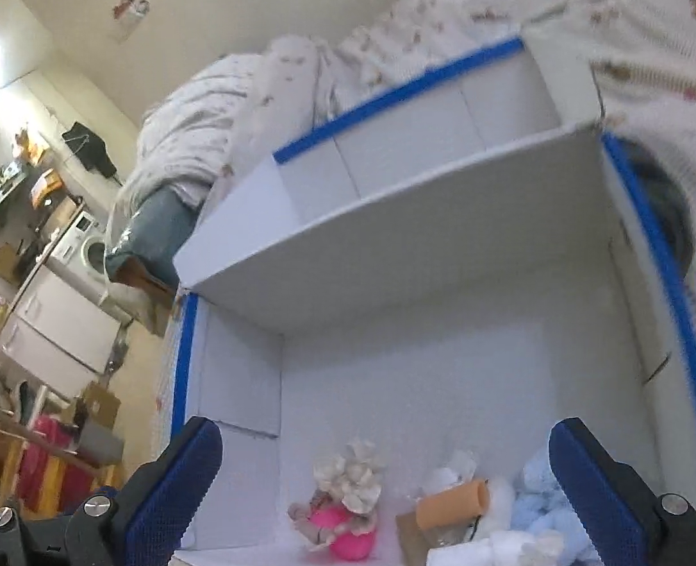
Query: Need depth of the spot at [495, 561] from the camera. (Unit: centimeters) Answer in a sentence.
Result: The depth at the spot at [495, 561] is 15.2 cm.
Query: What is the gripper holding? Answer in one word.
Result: Nothing
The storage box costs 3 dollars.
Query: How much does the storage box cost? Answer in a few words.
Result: 3 dollars
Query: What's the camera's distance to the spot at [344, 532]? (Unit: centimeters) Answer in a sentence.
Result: The camera sees the spot at [344, 532] at a depth of 24.0 cm.
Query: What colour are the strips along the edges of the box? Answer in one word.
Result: Blue
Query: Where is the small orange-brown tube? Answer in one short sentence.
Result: The tube is inside the white box.
